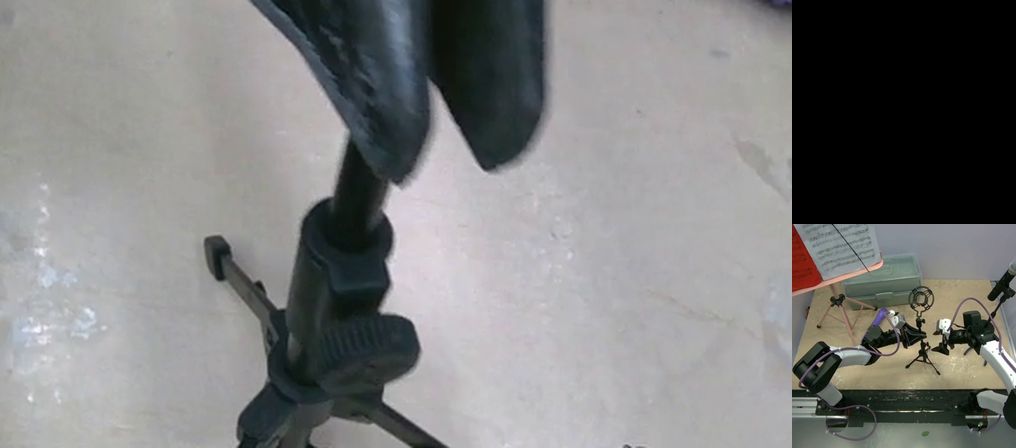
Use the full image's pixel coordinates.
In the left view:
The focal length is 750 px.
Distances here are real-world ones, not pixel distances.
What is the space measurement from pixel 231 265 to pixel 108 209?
62mm

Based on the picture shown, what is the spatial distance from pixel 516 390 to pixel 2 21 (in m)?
0.291

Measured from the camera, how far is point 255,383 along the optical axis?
0.307 metres

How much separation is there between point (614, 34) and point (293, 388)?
28.0 cm

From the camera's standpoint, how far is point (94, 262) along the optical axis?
1.064ft

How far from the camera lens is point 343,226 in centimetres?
14.5

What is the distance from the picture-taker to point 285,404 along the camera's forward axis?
0.663 ft

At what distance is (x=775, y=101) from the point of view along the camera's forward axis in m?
0.385

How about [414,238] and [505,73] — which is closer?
[505,73]

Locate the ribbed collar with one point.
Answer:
[357, 329]

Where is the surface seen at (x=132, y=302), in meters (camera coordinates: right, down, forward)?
(-0.109, 0.033, 0.318)

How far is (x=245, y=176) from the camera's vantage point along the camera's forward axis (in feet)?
1.133

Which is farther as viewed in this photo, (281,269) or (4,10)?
(4,10)

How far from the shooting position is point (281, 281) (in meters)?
0.326

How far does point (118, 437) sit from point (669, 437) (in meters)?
0.226

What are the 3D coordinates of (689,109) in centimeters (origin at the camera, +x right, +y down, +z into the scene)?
(15.1, -5.9, 37.8)

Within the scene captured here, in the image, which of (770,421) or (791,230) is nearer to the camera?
(770,421)

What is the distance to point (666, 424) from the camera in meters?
0.309
